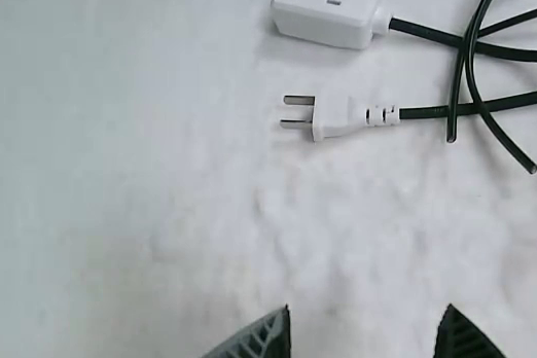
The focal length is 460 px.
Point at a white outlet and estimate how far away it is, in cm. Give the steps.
Pixel: (328, 14)
Endpoints: (273, 19), (377, 19)
Size in pixels = 377 - 273 = 104 px
Physical size ~ 5.0 cm
Distance = focal length * physical size / size in pixels = 460 * 5.0 / 104 = 22.1 cm
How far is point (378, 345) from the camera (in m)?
0.176
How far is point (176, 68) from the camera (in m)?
0.247
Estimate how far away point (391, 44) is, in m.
0.222
